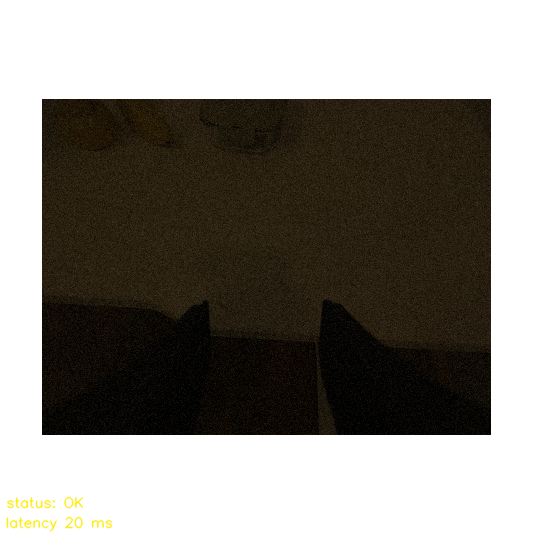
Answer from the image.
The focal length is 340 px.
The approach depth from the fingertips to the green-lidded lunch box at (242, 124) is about 13.5 in.
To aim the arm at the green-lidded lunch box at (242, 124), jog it 0.8 in left and 1.7 in up.
